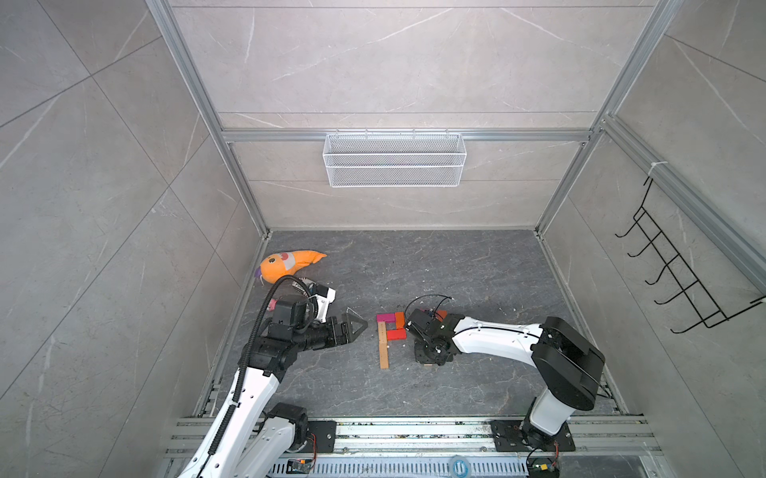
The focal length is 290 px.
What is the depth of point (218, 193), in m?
0.961
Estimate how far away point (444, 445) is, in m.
0.742
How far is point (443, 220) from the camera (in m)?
1.244
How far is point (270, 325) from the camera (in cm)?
57.0
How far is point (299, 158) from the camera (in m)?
1.020
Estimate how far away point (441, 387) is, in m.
0.833
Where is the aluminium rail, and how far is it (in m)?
(355, 437), 0.762 m
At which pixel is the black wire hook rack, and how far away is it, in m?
(655, 236), 0.737 m
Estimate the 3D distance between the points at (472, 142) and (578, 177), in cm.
41.9
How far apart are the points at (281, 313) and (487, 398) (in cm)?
61.7
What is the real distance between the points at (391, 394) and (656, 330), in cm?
71.6
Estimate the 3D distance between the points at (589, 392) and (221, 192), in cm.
109.9
